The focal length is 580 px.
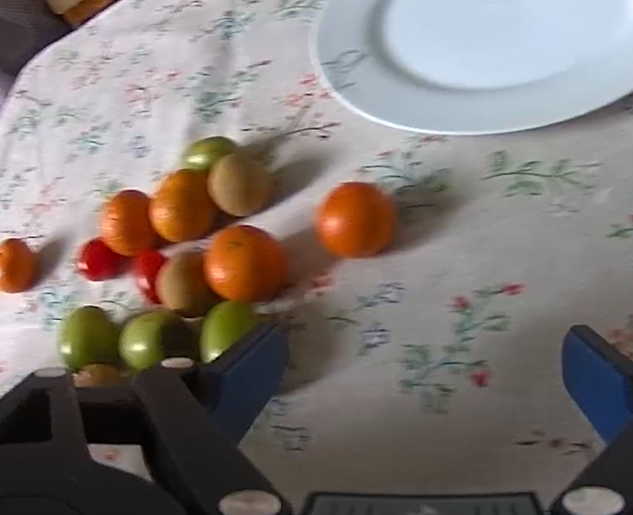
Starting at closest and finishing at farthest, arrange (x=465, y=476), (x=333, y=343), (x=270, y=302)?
(x=465, y=476) → (x=333, y=343) → (x=270, y=302)

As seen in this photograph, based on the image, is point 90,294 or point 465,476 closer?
point 465,476

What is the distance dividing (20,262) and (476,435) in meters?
0.274

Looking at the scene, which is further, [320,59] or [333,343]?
[320,59]

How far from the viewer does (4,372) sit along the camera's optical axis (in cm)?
29.8

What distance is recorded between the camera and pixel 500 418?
0.176 metres

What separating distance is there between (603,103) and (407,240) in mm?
97

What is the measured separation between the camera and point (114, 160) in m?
0.357

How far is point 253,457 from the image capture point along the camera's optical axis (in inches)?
8.11

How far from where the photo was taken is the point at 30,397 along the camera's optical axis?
0.084m

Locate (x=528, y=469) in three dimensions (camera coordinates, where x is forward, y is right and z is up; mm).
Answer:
(163, 62, -67)

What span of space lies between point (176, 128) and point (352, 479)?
0.234 meters

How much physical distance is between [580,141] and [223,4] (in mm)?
298

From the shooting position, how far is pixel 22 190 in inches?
15.57

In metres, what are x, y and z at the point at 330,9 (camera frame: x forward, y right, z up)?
(0.317, 0.005, 0.142)

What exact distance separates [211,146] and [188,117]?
0.220ft

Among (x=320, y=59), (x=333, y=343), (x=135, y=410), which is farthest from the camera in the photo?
(x=320, y=59)

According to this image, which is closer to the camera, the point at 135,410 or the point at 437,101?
the point at 135,410

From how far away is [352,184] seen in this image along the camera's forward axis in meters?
0.224

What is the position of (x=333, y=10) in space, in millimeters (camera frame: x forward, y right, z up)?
(315, 6, 141)

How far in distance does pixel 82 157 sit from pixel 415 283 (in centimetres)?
26.8

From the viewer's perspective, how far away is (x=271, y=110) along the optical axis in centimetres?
31.3

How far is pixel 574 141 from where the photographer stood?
0.714 ft
